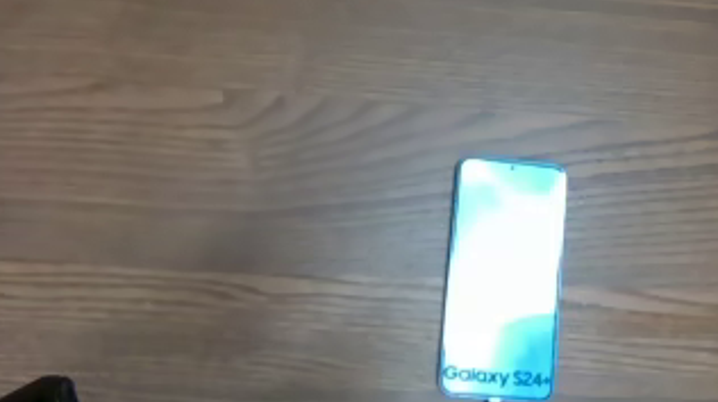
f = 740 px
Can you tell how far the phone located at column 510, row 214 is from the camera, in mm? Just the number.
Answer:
503
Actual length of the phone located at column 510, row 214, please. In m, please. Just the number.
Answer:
0.158
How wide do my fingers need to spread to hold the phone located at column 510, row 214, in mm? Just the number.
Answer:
76
